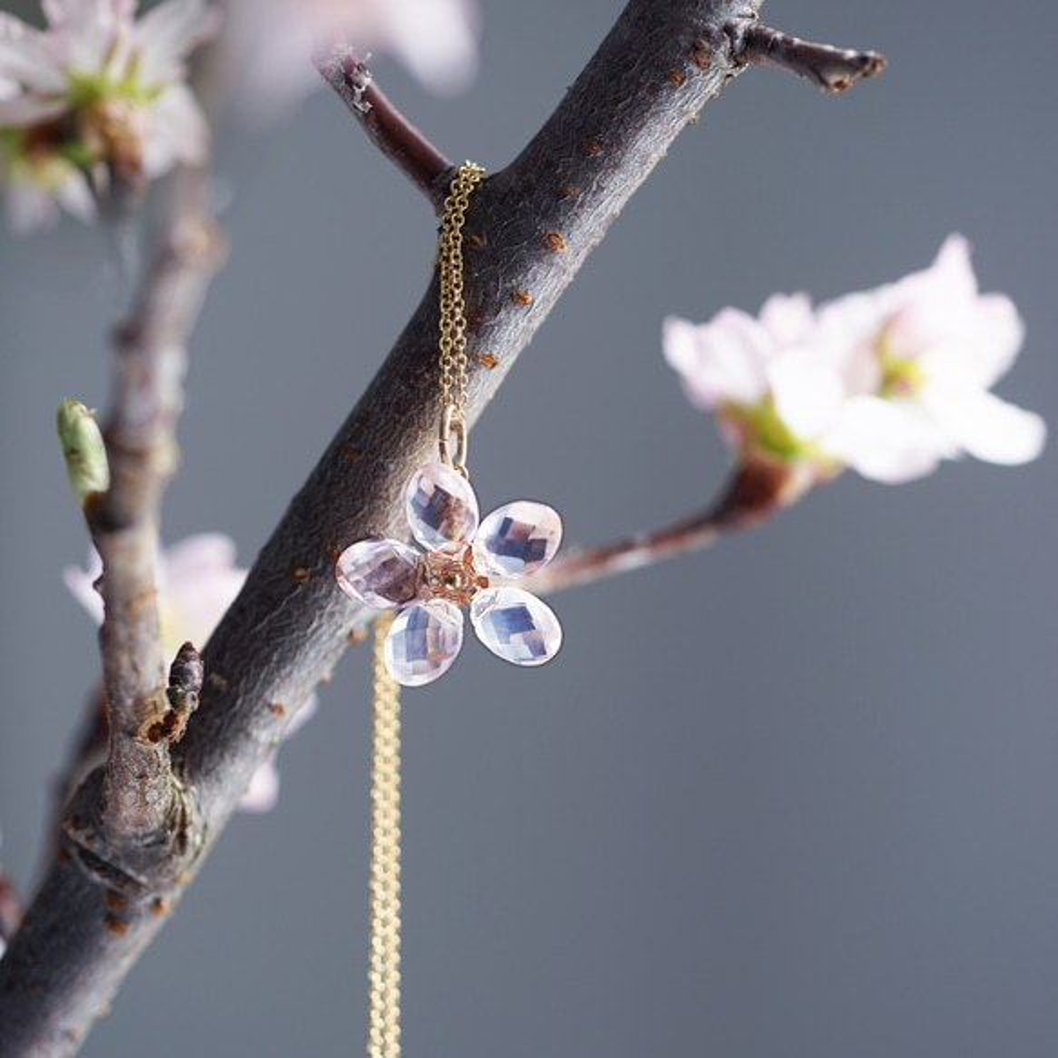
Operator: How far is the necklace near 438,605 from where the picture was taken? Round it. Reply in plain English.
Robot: By my estimate, the necklace near 438,605 is 16 centimeters from the camera.
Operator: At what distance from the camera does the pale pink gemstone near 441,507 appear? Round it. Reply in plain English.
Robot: The range from the camera to the pale pink gemstone near 441,507 is 15 centimeters.
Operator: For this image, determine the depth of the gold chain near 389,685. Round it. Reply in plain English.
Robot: The camera depth at the gold chain near 389,685 is 17 centimeters.
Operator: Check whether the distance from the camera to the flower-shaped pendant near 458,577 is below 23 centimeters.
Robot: Yes
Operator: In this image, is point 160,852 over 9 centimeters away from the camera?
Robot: Yes
